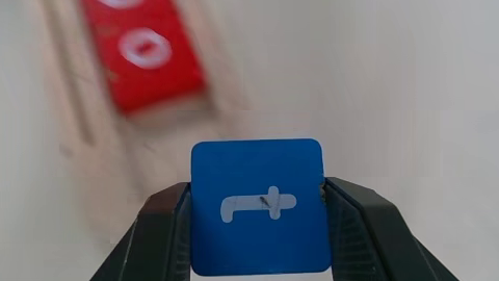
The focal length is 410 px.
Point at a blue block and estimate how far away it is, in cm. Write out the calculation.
Pixel: (258, 222)
Opposite edges: (257, 140), (261, 272)
Size in pixels = √((261 − 257)² + (272 − 140)²) = 132 px
Actual size ≈ 3.1 cm
Depth = focal length × actual size ÷ size in pixels = 410 × 3.1 ÷ 132 = 9.6 cm
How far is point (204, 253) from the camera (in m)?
0.092
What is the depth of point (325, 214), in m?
0.095
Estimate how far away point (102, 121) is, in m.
0.138
